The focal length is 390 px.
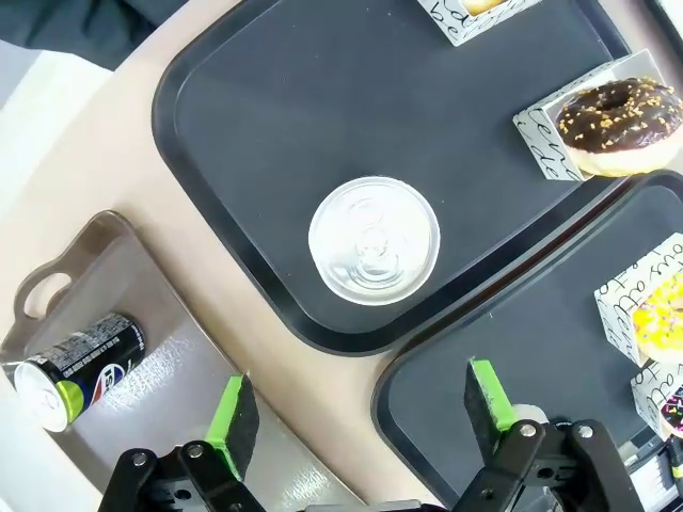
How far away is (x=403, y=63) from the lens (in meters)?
0.237

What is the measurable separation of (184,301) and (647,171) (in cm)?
33.0

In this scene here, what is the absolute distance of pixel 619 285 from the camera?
247 millimetres

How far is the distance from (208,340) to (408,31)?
27.5 centimetres

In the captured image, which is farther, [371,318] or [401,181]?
[371,318]

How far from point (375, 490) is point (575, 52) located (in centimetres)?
40.9

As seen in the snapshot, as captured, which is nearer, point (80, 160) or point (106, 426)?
point (80, 160)

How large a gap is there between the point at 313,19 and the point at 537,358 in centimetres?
30.8

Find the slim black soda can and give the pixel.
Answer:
(374, 255)

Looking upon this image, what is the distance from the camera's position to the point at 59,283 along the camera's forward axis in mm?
293

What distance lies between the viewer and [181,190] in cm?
26.9

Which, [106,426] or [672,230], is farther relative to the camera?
[106,426]

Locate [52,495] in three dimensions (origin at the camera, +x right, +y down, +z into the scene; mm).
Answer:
(-443, 360, 390)

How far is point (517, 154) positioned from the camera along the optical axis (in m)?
0.246

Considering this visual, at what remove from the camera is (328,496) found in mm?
320

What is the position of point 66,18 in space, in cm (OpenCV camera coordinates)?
(-26.6, -23.5, 25.0)

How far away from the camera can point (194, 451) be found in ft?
0.296

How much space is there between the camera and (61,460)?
1.182 feet
